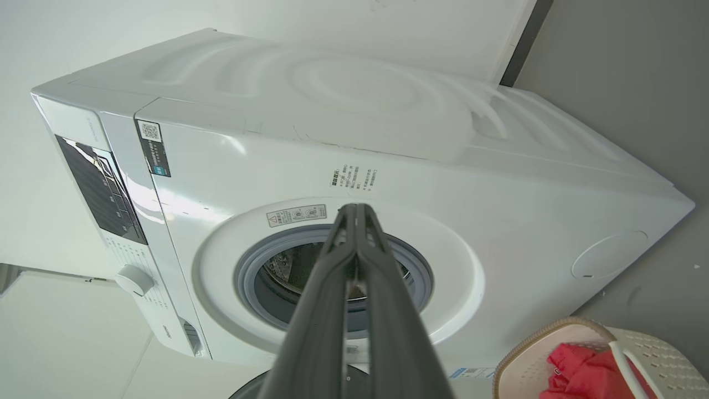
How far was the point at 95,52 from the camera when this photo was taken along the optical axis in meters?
0.763

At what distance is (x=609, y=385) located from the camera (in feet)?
1.202

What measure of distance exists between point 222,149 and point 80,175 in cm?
20.5

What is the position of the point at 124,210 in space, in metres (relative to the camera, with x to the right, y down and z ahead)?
(-0.299, 0.021, 0.355)

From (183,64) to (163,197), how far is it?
0.213 metres

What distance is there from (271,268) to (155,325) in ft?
0.818

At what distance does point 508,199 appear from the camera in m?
0.334

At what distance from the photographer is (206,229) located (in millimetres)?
366

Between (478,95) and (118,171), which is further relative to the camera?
(478,95)

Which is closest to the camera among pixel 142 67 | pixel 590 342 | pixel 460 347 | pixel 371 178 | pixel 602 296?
pixel 371 178

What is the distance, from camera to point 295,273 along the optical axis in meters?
0.695

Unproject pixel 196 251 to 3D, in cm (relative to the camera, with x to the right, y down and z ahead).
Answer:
(-22.6, 8.3, 39.5)

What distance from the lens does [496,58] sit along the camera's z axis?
2.633ft

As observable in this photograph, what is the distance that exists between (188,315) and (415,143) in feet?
1.686

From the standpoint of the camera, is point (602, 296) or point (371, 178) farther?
point (602, 296)

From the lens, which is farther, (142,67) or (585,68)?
(585,68)

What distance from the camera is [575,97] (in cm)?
61.2

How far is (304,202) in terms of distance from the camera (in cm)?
36.0

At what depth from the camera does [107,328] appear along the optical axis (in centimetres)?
109.1

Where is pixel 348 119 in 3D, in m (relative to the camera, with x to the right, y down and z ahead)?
(-0.005, -0.097, 0.354)

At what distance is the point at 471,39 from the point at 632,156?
1.680 feet

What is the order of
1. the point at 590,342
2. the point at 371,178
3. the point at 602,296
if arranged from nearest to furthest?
the point at 371,178
the point at 590,342
the point at 602,296

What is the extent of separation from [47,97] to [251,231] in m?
0.262
